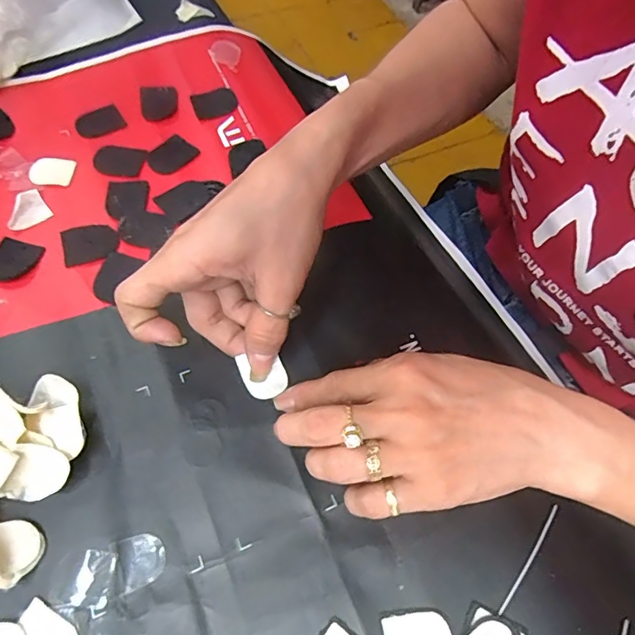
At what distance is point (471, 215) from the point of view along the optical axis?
1.427 ft

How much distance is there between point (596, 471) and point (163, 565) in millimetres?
205

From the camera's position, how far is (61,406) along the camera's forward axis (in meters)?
0.247

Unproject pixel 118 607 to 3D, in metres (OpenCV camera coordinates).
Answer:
(-0.092, 0.134, 0.220)

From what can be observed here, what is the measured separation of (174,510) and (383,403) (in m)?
0.119

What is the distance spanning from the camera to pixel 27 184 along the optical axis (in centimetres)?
33.9

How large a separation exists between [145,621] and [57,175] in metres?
0.286

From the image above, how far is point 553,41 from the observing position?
0.233m

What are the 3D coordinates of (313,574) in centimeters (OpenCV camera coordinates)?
(-0.2, 12.3, 23.1)

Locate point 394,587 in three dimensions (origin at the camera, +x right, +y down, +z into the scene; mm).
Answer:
(36, 129, 230)

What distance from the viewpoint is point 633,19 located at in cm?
20.6

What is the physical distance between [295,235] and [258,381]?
88 mm

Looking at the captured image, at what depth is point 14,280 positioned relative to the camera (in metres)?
0.298

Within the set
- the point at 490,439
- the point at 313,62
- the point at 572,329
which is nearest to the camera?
the point at 490,439

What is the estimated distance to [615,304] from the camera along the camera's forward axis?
0.873 feet

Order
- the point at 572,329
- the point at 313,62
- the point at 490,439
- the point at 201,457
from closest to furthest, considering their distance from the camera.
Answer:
the point at 490,439, the point at 201,457, the point at 572,329, the point at 313,62

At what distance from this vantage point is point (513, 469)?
0.723ft

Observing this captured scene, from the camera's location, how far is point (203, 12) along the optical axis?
1.439 feet

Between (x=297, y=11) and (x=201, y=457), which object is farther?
(x=297, y=11)

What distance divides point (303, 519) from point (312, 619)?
44 mm

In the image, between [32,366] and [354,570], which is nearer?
[354,570]

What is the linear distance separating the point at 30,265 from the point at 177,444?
15.1 centimetres
